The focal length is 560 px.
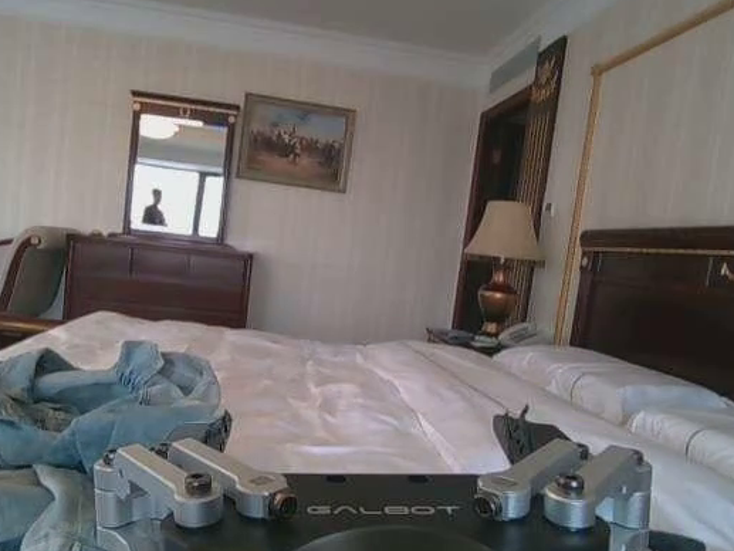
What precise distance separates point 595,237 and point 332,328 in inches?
85.99

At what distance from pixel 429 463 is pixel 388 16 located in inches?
132.92

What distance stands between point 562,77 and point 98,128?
301.4 centimetres

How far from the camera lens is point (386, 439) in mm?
1128

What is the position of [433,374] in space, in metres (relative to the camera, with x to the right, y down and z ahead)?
(0.182, 0.272, 1.534)

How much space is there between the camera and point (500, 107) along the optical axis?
3.944m

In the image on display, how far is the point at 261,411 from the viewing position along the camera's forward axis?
1193 mm

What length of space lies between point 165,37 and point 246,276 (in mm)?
1793

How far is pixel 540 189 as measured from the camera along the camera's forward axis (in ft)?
10.537

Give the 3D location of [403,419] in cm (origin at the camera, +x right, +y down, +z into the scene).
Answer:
(8.2, 32.5, 124.6)

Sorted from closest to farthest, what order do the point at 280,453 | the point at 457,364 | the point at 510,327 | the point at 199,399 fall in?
the point at 199,399
the point at 280,453
the point at 457,364
the point at 510,327

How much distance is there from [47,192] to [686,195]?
378.4 cm

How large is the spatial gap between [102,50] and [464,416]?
12.331ft

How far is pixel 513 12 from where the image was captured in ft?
11.405

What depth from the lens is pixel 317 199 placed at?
13.556 feet

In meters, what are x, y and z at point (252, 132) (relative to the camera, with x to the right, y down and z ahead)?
(-0.832, -1.029, 4.003)

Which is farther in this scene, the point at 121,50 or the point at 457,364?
the point at 121,50

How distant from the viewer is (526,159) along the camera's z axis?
134.81 inches

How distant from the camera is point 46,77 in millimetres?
3705

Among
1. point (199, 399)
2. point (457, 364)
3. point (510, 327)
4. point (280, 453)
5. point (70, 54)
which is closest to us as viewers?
point (199, 399)

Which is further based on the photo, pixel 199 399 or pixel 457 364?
pixel 457 364

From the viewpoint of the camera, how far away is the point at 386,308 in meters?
4.285

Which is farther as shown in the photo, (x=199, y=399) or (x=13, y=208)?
(x=13, y=208)
